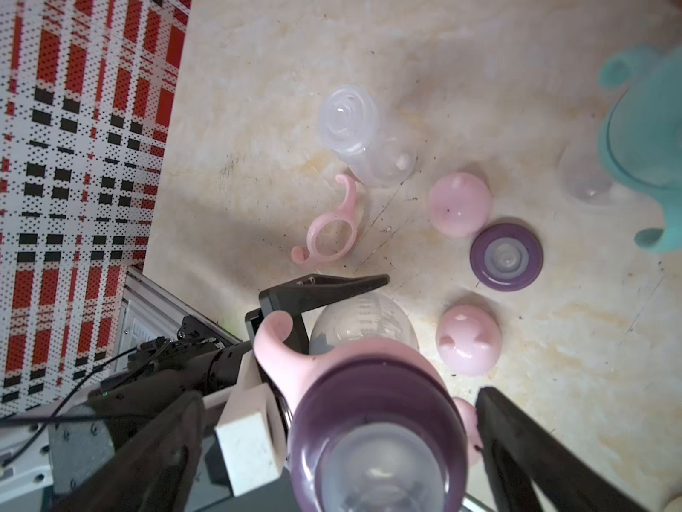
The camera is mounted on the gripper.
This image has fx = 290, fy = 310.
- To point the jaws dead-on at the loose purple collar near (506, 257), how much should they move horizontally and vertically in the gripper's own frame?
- 17.2 cm to the right; 4.9 cm down.
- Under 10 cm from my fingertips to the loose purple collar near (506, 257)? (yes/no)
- No.
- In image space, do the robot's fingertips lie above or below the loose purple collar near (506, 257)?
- Below.
